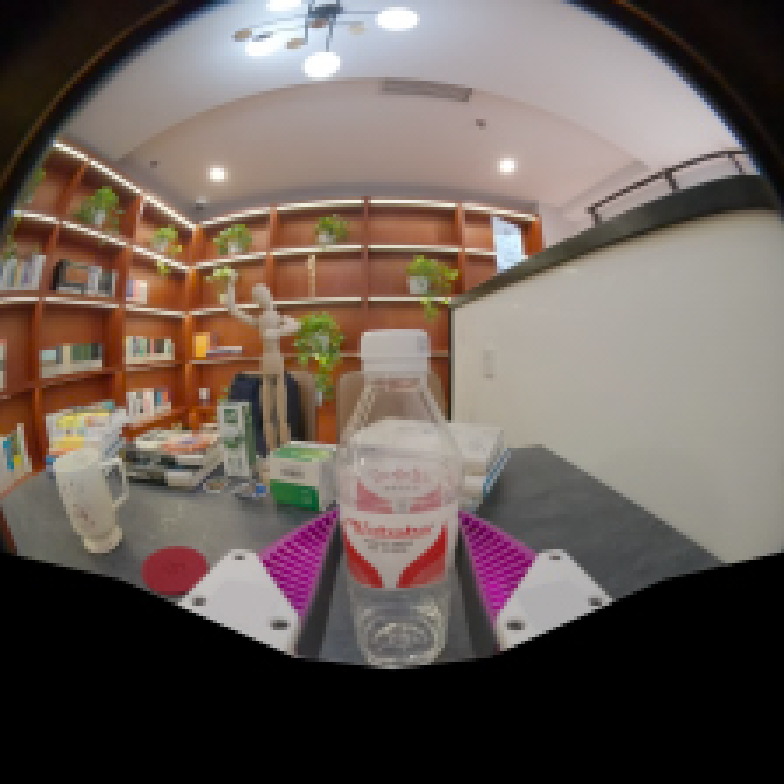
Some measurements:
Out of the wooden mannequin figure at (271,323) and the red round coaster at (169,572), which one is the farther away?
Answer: The wooden mannequin figure.
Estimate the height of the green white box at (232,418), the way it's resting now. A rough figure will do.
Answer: 13 cm.
